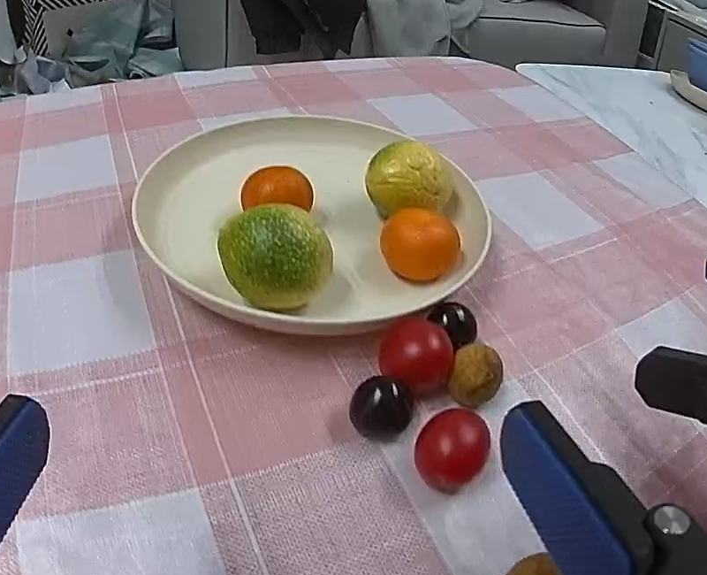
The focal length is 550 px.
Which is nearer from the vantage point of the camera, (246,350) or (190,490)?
(190,490)

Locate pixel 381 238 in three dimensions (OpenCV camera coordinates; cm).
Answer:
(1.4, -2.5, 27.8)

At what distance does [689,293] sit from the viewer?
306 mm

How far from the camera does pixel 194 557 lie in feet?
0.55

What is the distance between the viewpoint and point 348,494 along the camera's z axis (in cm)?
19.4

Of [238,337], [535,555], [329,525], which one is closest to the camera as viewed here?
[535,555]

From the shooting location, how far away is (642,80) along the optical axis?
0.96 m

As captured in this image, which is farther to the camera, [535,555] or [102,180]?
[102,180]

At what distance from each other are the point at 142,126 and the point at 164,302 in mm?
202

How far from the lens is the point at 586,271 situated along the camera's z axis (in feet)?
1.02

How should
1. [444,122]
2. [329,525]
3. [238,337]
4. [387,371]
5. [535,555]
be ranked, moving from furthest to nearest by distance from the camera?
1. [444,122]
2. [238,337]
3. [387,371]
4. [329,525]
5. [535,555]

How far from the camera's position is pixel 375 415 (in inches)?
8.03

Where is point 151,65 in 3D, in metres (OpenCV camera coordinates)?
(-0.561, -0.629, 1.370)

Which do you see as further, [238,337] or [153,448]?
[238,337]

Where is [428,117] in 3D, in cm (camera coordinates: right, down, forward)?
(6.6, -14.3, 44.6)

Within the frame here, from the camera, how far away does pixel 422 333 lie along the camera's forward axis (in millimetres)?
221

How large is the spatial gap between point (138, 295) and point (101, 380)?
0.181ft

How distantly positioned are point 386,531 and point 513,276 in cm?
16.7

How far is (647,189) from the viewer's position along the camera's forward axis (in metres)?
0.40

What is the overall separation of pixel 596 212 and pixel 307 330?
24.7 cm

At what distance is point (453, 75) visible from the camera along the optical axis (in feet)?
1.76

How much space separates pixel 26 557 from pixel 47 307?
13.2cm

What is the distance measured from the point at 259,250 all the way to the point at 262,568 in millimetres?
128
